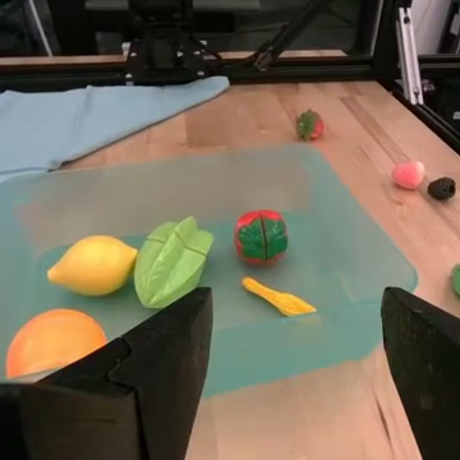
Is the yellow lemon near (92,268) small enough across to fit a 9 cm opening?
Yes

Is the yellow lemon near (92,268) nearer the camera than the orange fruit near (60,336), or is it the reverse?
It looks like the orange fruit is nearer.

